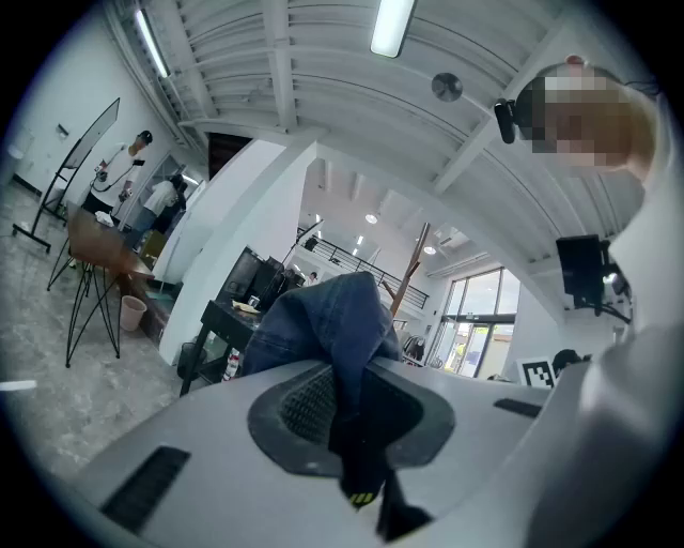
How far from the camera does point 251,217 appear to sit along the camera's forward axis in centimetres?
131.5

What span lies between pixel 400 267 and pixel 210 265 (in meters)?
7.080

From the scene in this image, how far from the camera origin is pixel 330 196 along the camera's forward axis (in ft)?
24.314

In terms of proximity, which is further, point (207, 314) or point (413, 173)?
point (413, 173)

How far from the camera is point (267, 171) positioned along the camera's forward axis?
53.66 inches

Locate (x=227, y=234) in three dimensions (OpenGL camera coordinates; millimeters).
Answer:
(-1014, 349, -1189)

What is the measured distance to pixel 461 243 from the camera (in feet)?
16.949

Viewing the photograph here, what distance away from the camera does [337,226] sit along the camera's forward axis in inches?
293.03

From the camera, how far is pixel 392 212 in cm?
647.2

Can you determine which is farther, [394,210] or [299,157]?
[394,210]

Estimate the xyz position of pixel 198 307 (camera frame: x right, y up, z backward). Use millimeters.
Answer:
(-1267, -278, -1099)

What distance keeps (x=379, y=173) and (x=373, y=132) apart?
479 millimetres

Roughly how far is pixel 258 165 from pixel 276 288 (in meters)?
1.900

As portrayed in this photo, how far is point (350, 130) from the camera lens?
1486mm

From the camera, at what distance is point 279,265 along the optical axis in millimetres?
2360

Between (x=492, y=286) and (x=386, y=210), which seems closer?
(x=492, y=286)

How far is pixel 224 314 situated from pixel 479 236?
2574mm

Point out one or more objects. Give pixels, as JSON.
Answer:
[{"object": "cap", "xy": [333, 320]}]
